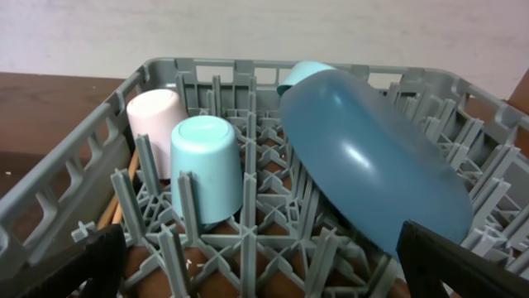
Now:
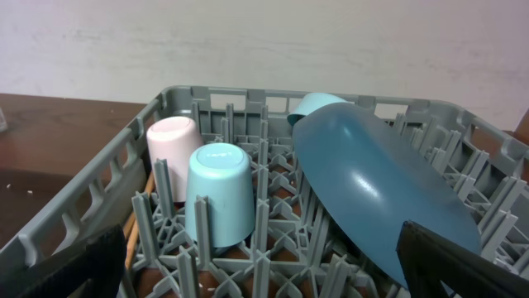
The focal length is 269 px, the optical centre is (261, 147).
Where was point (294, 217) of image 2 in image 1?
[284, 191]
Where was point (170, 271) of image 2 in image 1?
[157, 248]
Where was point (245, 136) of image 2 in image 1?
[234, 109]
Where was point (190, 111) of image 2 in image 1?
[175, 84]
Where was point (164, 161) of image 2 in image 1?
[146, 136]
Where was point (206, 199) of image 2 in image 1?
[189, 174]
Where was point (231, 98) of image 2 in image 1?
[218, 69]
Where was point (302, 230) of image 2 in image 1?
[292, 204]
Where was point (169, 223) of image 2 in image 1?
[155, 201]
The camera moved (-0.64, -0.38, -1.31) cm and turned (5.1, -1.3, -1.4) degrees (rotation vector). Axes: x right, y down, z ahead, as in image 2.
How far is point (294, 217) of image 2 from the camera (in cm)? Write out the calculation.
Same point in image 1: (284, 191)
Lens distortion: small
With the camera's turn undone = (284, 191) rotated by (-5.1, 1.3, 1.4) degrees = (289, 217)
Parallax in x = 289 - 294 = -5 px, too small to triangulate
Estimated depth ~ 31.8 cm
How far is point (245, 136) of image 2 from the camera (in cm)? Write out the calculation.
Same point in image 1: (234, 109)
Lens distortion: small
With the camera's turn undone = (234, 109) rotated by (-5.1, 1.3, 1.4) degrees = (241, 133)
Parallax in x = 241 - 245 = -4 px, too small to triangulate
Estimated depth ~ 47.7 cm
